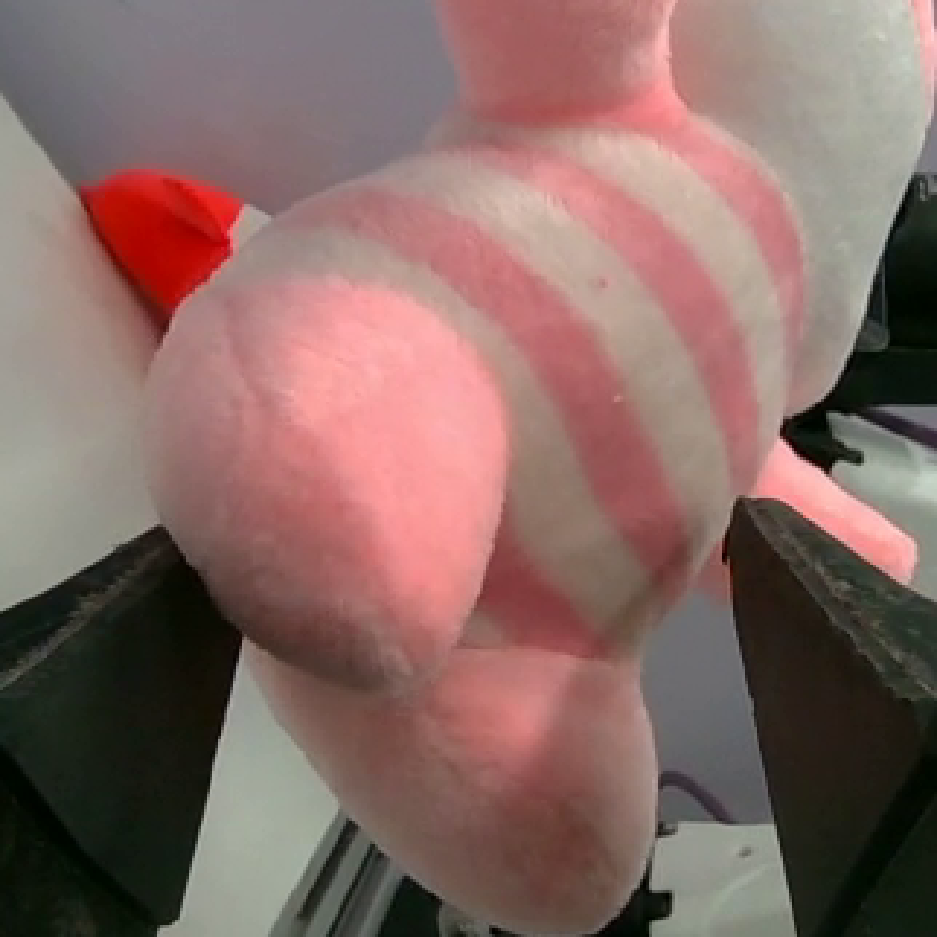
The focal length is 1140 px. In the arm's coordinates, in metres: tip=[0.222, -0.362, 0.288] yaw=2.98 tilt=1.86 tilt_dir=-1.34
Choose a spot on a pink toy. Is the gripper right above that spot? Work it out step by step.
Pink toy: pixel (469, 408)
Where the gripper would land: left of the image
Error right in the image ≈ -0.020 m (measured parallel to the ground, though from here the point appears right of the landing spot)
Error up in the image ≈ -0.019 m
Image right, in the arm's axes = (cos(yaw), sin(yaw)) = (cos(2.98), sin(2.98)) = (-0.987, 0.161)
Image up, in the arm's axes = (-sin(yaw), cos(yaw)) = (-0.161, -0.987)
Move = error right * image right + error up * image up = -0.020 * (-0.987, 0.161) + (-0.019) * (-0.161, -0.987) = (0.023, 0.016) m
New position = tip + move = (0.222, -0.362) + (0.023, 0.016) = (0.245, -0.346) m
Distance to move = sqrt(0.023^2 + 0.016^2) = 0.028 m
Lined up (within 0.02 m)? 0.028 >= 0.02, so no
